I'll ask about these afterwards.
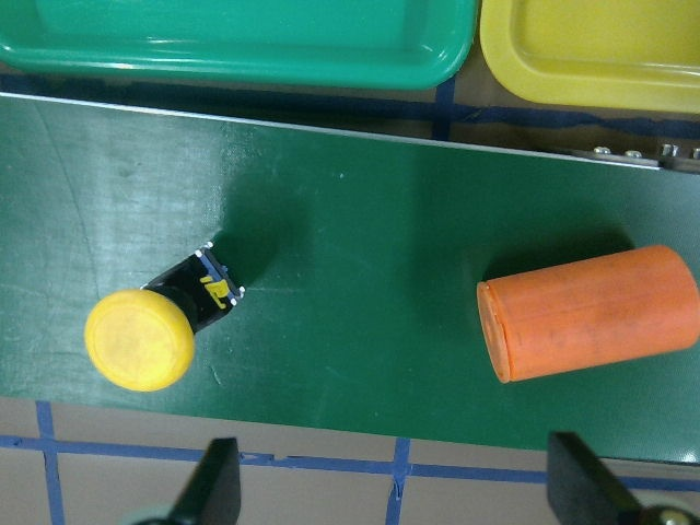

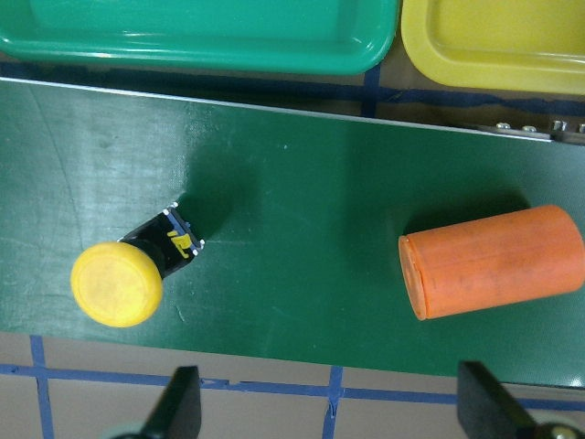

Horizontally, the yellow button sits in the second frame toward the left.
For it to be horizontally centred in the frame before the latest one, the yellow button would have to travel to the right.
